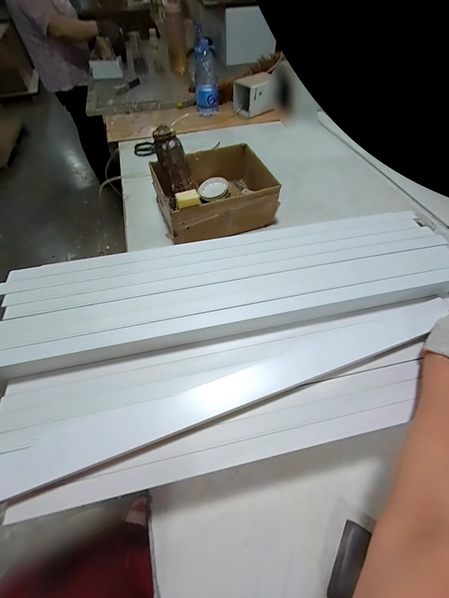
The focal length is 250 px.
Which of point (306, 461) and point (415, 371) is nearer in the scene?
point (415, 371)

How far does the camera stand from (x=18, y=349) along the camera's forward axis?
363 millimetres

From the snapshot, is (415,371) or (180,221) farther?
(180,221)

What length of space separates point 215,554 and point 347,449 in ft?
0.871

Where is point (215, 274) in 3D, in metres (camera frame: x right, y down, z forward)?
(-0.016, -0.043, 0.432)

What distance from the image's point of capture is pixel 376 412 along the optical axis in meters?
0.349

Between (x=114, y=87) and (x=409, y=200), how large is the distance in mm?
1363

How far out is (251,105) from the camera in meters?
1.105

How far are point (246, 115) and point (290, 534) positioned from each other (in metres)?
1.441

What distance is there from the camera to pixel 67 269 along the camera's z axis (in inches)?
17.45

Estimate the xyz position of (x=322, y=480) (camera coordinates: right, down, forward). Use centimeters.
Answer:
(16.5, 30.6, 41.4)

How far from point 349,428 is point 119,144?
1175 mm

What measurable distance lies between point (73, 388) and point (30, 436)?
0.074m

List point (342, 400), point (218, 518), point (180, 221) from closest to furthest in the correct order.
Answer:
1. point (342, 400)
2. point (218, 518)
3. point (180, 221)

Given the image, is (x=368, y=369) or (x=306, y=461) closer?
(x=368, y=369)

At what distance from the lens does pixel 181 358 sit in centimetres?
39.6

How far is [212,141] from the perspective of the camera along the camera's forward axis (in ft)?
3.332

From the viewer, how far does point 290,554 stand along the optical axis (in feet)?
1.207

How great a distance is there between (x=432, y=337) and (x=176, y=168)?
0.626 m

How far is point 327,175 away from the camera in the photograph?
3.031 feet

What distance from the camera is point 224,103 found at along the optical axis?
122.5 cm

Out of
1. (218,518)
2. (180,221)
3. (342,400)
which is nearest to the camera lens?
(342,400)

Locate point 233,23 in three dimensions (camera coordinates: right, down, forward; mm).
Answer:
(49, -1588, 1447)
